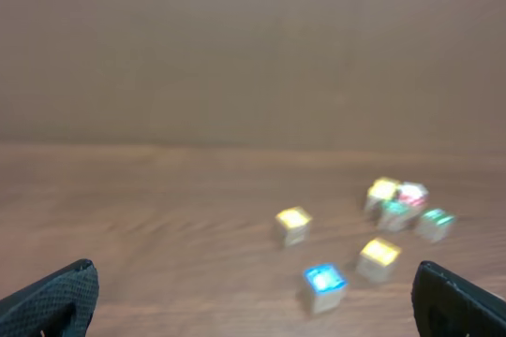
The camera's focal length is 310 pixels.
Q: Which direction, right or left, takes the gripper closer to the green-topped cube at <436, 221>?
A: right
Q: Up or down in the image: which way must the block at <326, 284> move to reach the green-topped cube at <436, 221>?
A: up
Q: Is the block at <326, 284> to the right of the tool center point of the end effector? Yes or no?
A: Yes.
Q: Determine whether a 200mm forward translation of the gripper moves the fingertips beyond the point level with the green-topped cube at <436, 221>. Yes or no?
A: No.
